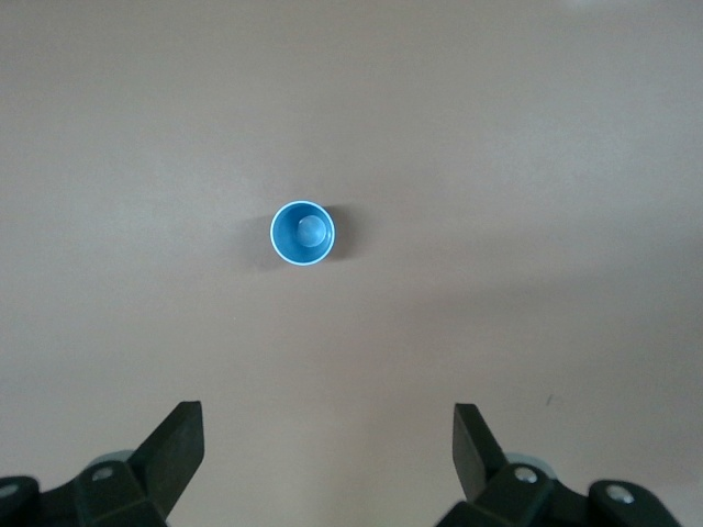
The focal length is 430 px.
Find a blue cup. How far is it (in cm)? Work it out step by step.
Location: (301, 227)
Edges: (302, 201), (302, 265)
Apparent span = 265 - 201 = 64 px
True span ≈ 8.4 cm
Depth = focal length × true span / apparent span = 430 × 8.4 / 64 = 56.4 cm
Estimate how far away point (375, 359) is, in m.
0.64
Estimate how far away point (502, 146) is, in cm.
61.0
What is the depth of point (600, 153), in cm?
61.4
